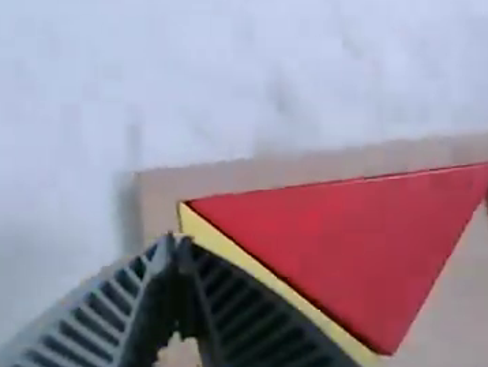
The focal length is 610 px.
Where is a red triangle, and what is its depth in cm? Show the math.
Pixel: (356, 235)
Opposite edges: (343, 181), (363, 343)
Apparent size = √((363 - 343)² + (343 - 181)²) = 163 px
Physical size ≈ 4.2 cm
Distance from the camera = focal length · physical size / apparent size = 610 · 4.2 / 163 = 15.7 cm
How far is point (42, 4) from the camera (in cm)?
17.8
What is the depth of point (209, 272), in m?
0.113
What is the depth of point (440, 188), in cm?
17.2
